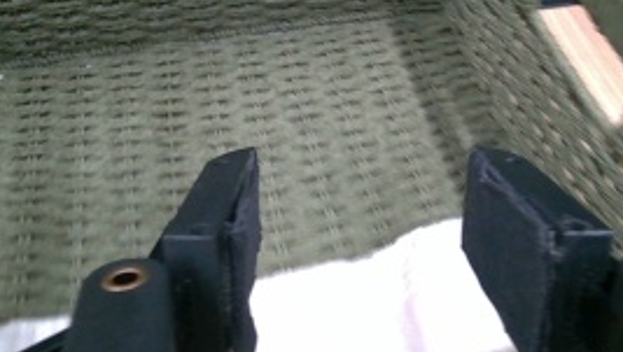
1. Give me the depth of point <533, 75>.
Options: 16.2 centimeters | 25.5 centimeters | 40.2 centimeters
25.5 centimeters
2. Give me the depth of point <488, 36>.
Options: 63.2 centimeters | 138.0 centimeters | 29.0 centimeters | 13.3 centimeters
29.0 centimeters
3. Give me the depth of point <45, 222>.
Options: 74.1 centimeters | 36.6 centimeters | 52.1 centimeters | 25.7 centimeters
25.7 centimeters
